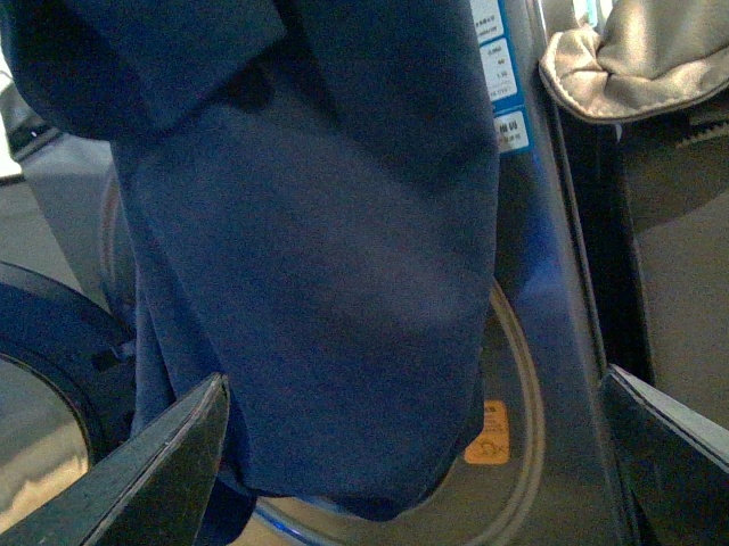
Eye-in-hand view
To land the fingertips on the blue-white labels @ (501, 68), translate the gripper 6.3 centimetres to the right, 4.7 centimetres up and 18.3 centimetres forward.
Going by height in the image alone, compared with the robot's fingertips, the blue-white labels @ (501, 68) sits higher.
